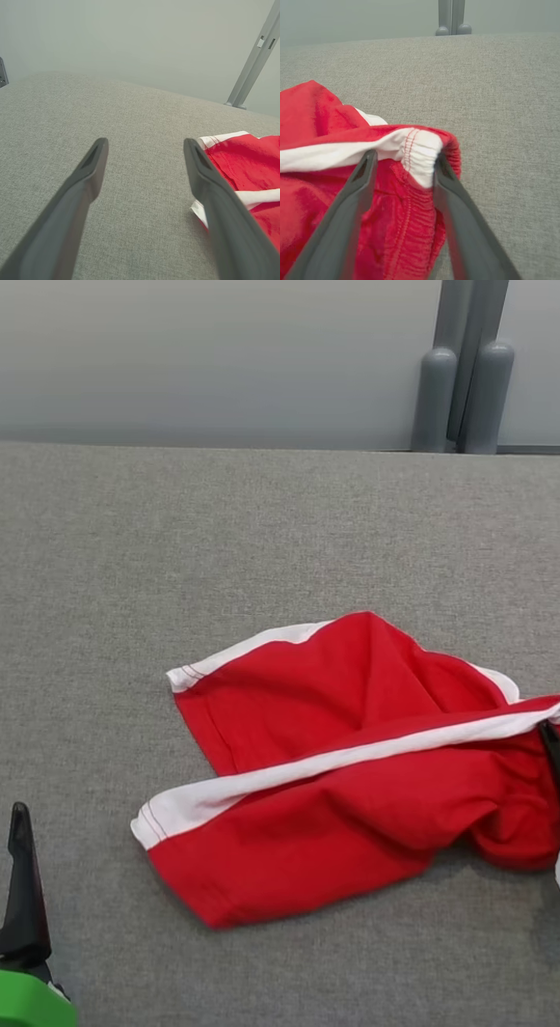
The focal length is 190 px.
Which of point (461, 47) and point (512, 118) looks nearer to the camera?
point (512, 118)

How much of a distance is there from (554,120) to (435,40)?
0.185 metres

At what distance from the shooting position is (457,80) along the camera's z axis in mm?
206

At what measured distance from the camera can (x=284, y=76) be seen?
252 millimetres

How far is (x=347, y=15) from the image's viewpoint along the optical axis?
0.551 meters

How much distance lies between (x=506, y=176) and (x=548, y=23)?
1.926 feet

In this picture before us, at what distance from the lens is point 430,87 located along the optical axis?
20.1 cm

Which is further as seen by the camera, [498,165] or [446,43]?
[446,43]

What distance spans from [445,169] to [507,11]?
0.596 meters

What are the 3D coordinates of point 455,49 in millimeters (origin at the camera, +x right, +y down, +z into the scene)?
(44, -116, 250)

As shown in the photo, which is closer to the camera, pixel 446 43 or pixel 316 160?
pixel 316 160

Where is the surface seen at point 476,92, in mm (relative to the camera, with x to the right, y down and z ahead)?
(53, -45, 191)

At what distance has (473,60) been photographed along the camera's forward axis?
0.228 metres

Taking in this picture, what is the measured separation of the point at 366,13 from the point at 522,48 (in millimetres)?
492

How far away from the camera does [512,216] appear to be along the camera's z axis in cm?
12.4

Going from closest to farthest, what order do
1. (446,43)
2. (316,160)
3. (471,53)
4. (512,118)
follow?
1. (316,160)
2. (512,118)
3. (471,53)
4. (446,43)

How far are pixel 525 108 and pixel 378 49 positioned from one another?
0.209 m

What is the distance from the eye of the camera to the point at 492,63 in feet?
0.726

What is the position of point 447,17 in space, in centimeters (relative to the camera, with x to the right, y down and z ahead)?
(7.6, -34.4, 54.4)

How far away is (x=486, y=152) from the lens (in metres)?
0.150

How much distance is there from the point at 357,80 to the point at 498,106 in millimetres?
157

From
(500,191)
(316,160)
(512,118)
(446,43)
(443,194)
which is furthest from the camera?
(446,43)

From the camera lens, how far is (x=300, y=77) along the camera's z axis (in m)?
0.245
